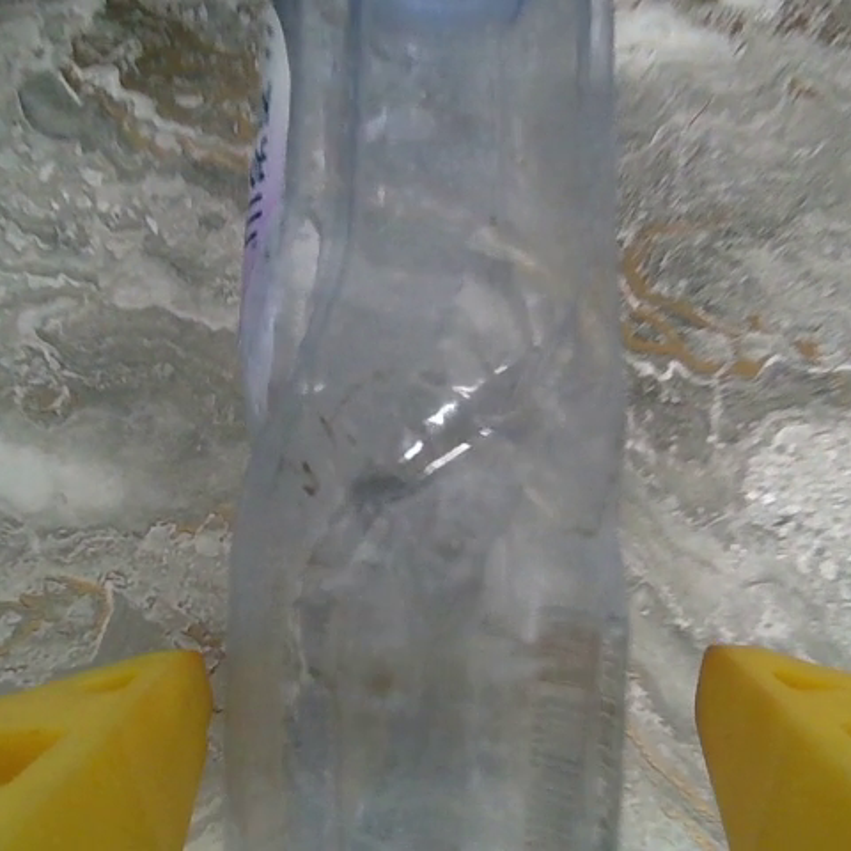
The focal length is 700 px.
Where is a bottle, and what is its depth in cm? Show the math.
Position in the image: (426, 630)
Edges: (252, 425), (623, 425)
Apparent size = 623 - 252 = 371 px
Physical size ≈ 7.2 cm
Distance = focal length × physical size / apparent size = 700 × 7.2 / 371 = 13.6 cm
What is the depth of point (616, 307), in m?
0.14
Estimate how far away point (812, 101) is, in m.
0.16
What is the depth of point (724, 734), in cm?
8.5
